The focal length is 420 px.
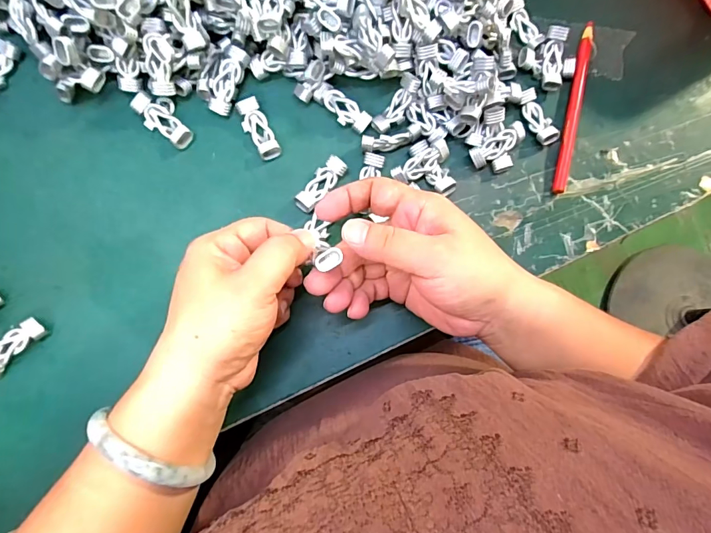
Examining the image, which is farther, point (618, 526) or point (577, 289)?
point (577, 289)

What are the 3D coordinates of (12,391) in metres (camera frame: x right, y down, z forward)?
(-0.224, 0.084, 0.294)

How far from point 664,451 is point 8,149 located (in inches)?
17.04

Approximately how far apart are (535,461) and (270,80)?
0.998ft

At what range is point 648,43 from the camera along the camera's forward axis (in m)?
0.327

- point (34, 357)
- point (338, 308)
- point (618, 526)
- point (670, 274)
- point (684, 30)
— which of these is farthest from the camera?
point (670, 274)

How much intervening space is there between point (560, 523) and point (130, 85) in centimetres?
36.7

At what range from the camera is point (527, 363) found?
0.821 ft

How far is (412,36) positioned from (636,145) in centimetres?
19.1

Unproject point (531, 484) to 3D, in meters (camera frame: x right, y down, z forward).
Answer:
(0.068, 0.084, 0.151)

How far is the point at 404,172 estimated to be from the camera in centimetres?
30.4

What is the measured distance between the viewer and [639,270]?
0.986m

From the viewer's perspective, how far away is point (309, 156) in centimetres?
31.9

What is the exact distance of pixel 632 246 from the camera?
3.387 feet

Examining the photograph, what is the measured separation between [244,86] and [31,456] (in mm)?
292

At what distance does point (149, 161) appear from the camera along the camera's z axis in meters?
0.320

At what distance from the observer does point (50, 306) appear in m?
0.305

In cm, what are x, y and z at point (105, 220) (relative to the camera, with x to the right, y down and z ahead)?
(-17.2, -3.0, 31.4)

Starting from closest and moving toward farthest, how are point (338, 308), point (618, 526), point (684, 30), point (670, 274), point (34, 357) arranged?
1. point (618, 526)
2. point (338, 308)
3. point (34, 357)
4. point (684, 30)
5. point (670, 274)

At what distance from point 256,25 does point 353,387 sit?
0.259 meters

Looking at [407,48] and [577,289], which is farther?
[577,289]

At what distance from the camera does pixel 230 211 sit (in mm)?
314
